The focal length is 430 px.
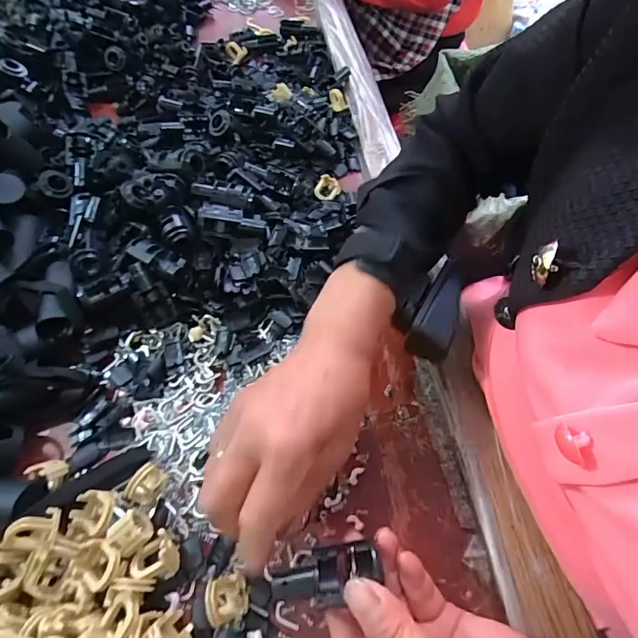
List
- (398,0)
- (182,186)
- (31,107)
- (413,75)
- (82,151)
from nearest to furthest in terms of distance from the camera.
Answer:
1. (182,186)
2. (82,151)
3. (31,107)
4. (398,0)
5. (413,75)

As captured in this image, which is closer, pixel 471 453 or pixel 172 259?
pixel 471 453

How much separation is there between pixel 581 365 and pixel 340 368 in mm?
120

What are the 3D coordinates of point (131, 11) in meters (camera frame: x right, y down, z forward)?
(-0.242, -0.401, 0.539)

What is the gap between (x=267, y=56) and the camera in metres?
0.559

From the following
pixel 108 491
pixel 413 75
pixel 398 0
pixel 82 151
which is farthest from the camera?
pixel 413 75

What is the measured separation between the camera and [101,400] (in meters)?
0.336

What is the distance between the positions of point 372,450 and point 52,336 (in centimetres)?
26.8

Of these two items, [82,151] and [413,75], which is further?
[413,75]

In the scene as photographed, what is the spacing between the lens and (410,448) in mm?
316

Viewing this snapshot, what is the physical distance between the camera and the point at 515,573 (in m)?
0.262

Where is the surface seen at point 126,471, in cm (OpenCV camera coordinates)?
(-12.6, 9.8, 30.6)

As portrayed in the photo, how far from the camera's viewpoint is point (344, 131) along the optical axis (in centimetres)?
46.6

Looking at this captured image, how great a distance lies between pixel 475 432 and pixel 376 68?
0.643 metres

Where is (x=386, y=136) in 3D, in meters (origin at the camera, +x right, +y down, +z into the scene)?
(0.077, -0.208, 0.463)

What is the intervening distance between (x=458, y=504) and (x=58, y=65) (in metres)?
0.625

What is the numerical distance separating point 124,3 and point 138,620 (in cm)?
65.0

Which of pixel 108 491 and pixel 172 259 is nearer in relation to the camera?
pixel 108 491

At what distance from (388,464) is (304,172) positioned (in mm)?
296

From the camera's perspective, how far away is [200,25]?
23.90 inches

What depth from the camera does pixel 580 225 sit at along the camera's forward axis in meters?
0.172

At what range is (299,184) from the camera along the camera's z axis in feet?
1.340

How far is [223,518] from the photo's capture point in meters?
0.227
